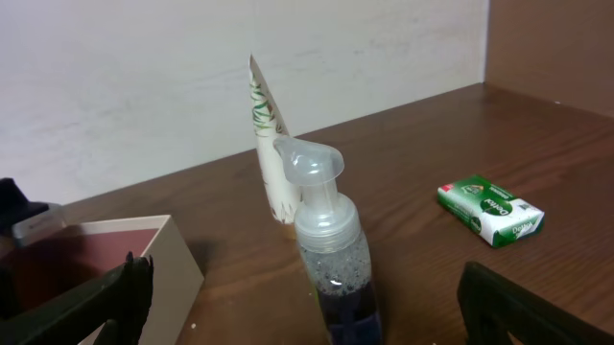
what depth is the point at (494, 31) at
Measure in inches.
24.8
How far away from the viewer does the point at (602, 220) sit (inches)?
11.8
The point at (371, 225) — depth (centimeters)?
36.4
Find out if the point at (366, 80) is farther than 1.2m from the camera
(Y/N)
N
